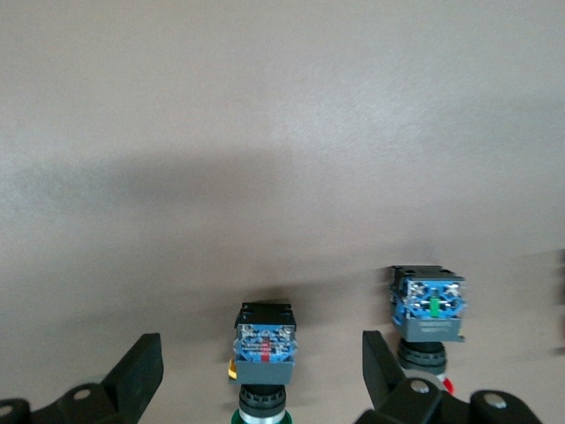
(1) distance camera the green-capped button at pixel (263, 339)
Solution: 0.195 metres
(2) From what the wrist cam shows, up or down to be dead-on the green-capped button at pixel (263, 339)?
Solution: down
